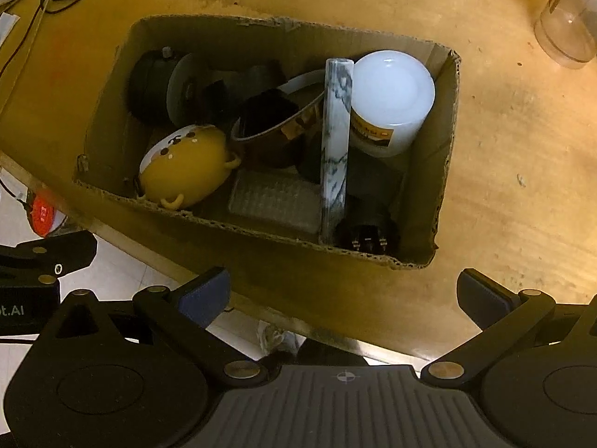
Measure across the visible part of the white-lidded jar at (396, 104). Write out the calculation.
Real span ~ 4.9 cm
Edges: (351, 103), (432, 105)
Apparent span = sqrt((432 - 351)**2 + (105 - 103)**2) = 81 px
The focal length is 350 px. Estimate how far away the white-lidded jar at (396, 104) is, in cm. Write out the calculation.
Distance = focal length * real span / apparent span = 350 * 4.9 / 81 = 21.2 cm
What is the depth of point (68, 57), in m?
0.288
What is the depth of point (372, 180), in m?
0.242
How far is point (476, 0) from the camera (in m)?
0.309
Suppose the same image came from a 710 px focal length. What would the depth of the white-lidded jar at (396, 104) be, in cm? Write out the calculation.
Distance = focal length * real span / apparent span = 710 * 4.9 / 81 = 43.0 cm
